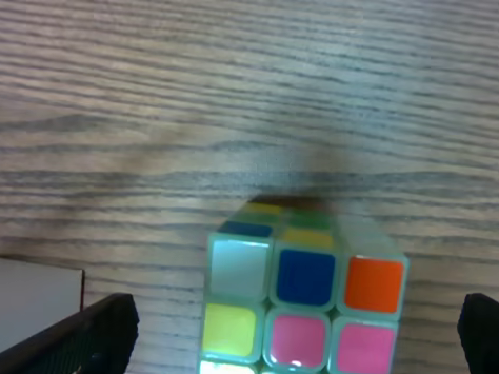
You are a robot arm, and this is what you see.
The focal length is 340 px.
how much do we shift the wrist sideways to center the fingers on the colour cube at (306,279)
right: 0.4 centimetres

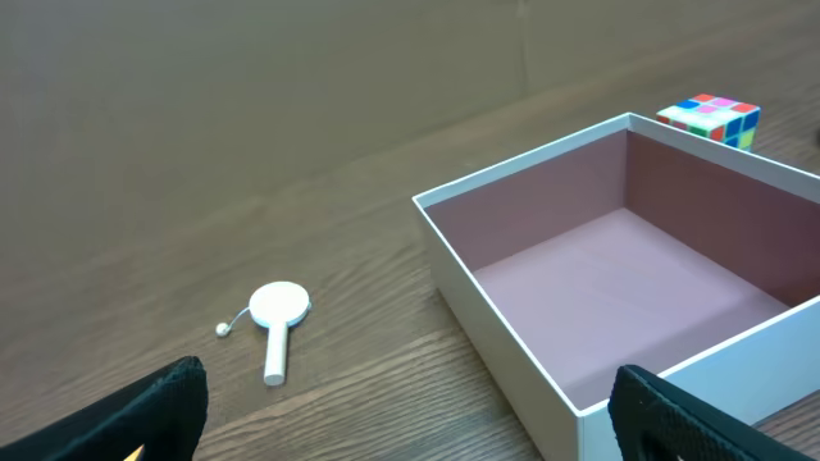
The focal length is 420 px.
how much do we shift the wrist sideways to center the fingers on the colour cube at (719,119)
right: 26.4 centimetres

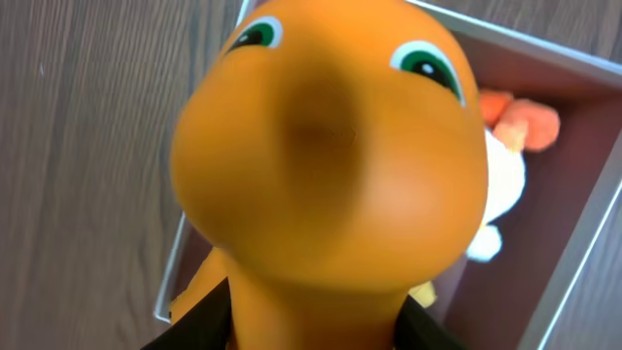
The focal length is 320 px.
how much do we shift the wrist sideways to center the fingers on the orange toy at (328,151)
right: 0.4 centimetres

